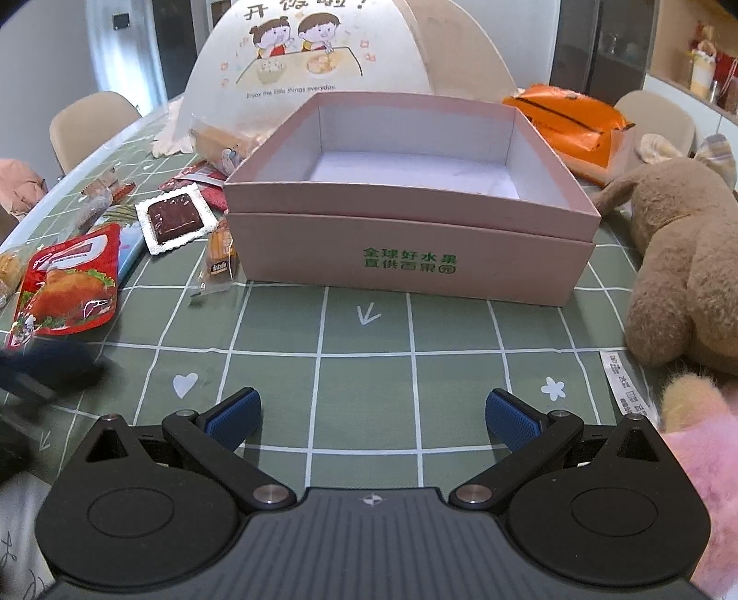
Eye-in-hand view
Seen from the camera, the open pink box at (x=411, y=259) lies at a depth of 18 cm.
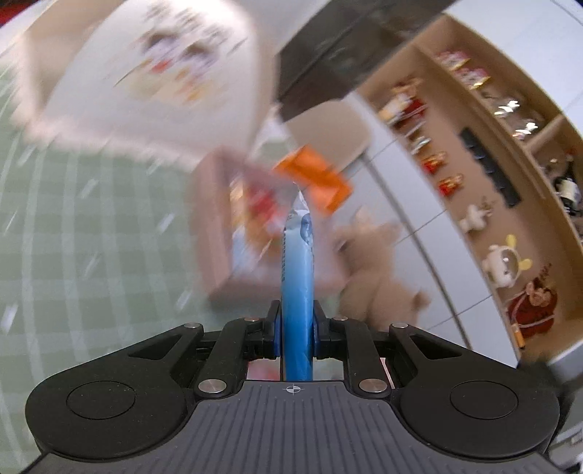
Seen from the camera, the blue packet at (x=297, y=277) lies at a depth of 12 cm.
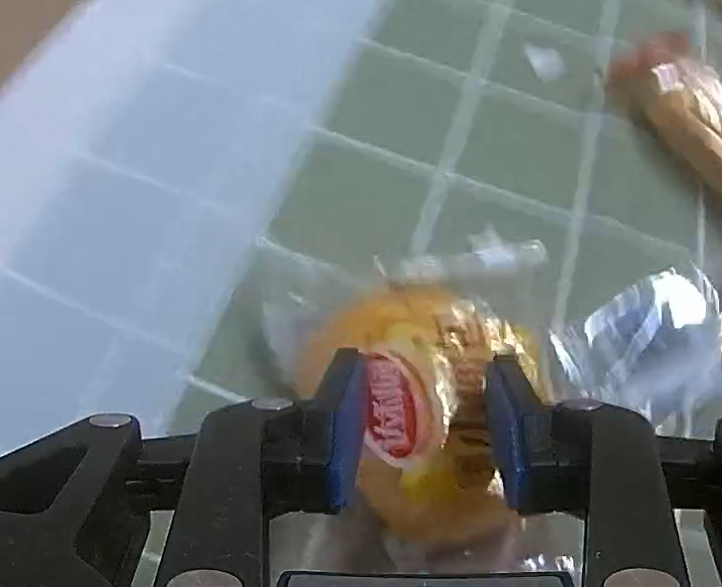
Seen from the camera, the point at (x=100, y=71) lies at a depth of 25 cm.
